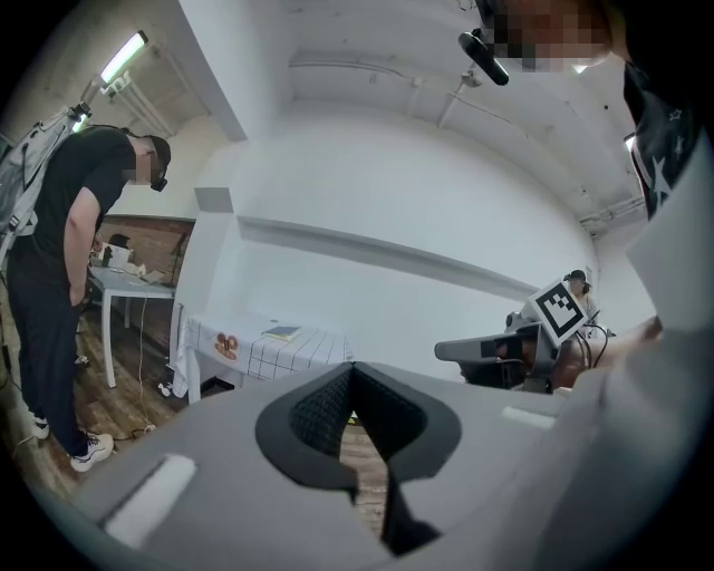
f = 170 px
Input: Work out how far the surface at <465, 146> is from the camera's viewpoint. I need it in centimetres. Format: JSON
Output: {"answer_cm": 121.6}
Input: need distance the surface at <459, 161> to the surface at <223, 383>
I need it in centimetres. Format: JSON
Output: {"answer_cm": 287.4}
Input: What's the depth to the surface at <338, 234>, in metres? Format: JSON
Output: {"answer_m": 1.159}
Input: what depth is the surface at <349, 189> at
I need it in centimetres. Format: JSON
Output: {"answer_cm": 111.0}
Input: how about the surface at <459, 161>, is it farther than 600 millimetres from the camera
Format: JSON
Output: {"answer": true}
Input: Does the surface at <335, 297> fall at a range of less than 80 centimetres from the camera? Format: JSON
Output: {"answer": false}
